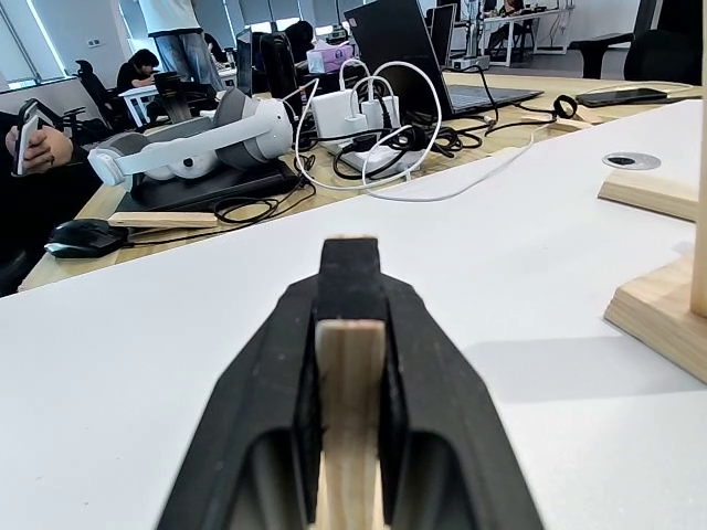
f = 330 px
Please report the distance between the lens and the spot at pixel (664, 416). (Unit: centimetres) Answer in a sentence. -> Relative to the camera, the spot at pixel (664, 416) sits at a depth of 15.4 centimetres.
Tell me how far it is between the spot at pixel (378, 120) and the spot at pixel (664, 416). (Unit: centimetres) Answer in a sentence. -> The actual distance between the spot at pixel (378, 120) and the spot at pixel (664, 416) is close to 49.9 centimetres.
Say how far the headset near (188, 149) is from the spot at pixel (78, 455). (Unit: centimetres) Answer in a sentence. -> Between the headset near (188, 149) and the spot at pixel (78, 455), the distance is 42.4 centimetres.
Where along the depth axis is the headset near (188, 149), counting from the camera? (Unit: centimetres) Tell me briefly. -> The depth at the headset near (188, 149) is 48.5 centimetres.
